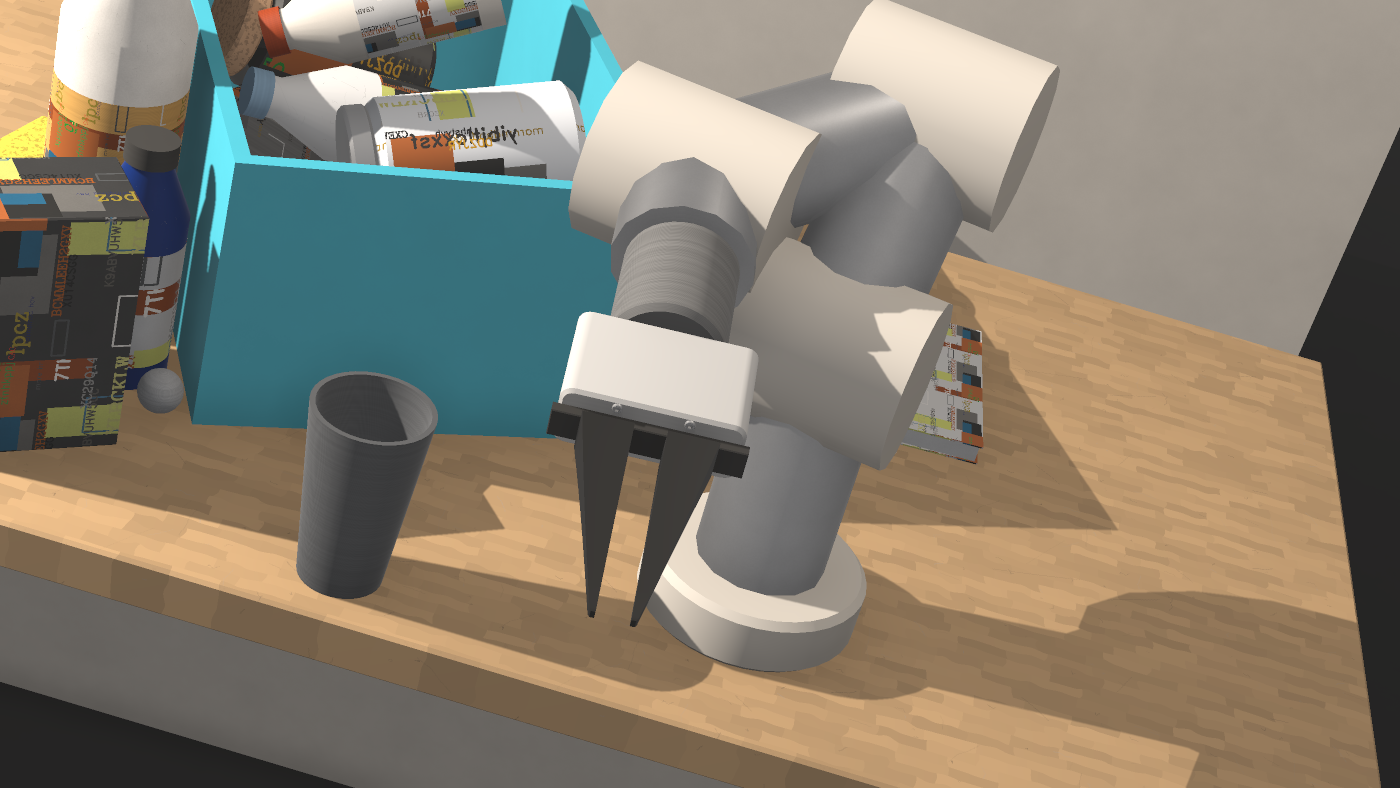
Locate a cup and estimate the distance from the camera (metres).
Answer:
[359, 478], 1.228 metres

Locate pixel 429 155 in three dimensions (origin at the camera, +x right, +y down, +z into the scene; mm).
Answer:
(-155, -137, 1397)

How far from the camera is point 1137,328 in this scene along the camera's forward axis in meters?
1.76

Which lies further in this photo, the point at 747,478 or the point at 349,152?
the point at 349,152

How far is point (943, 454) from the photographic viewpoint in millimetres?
1548

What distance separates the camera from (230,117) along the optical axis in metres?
1.33

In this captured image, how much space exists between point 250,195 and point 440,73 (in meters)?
0.43

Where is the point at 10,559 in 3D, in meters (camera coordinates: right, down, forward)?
(-0.361, 0.087, 1.273)

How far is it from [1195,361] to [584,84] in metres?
0.50

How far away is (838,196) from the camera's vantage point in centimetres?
126.1

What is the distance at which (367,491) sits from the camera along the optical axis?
1234 millimetres

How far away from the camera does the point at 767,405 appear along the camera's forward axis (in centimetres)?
125.0

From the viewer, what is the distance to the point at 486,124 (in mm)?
1408

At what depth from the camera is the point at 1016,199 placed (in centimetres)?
188.9

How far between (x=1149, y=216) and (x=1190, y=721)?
603mm

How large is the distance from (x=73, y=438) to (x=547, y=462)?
274 millimetres

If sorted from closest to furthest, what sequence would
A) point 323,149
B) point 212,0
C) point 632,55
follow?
point 323,149 < point 212,0 < point 632,55

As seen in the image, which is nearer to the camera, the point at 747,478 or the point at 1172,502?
the point at 747,478
